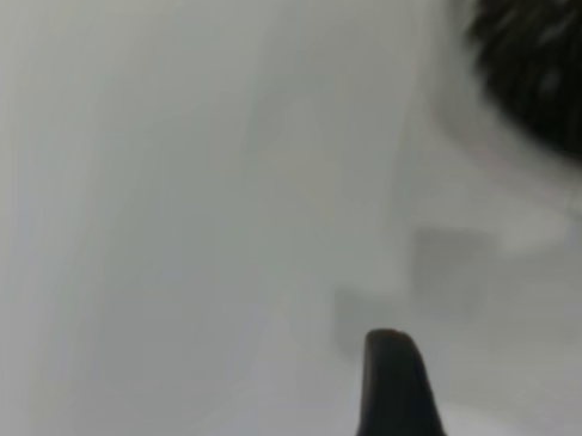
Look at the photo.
[request] Is distance camera to point <148, 120> smaller than 100mm?
A: Yes B: No
[reply] B: No
[request] How far from the camera would you say the coffee beans at <570, 42> is?
A: 214mm B: 415mm
[reply] A: 214mm
[request] How far is point <53, 141> from me, looking through this camera?
A: 276mm B: 518mm
[reply] A: 276mm
